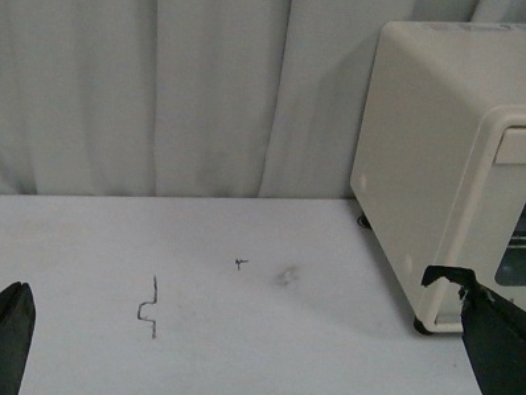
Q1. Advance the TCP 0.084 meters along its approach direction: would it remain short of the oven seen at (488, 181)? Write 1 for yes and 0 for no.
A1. 1

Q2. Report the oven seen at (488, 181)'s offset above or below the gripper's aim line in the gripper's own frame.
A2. 0.096 meters down

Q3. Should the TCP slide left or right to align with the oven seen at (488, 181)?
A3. right

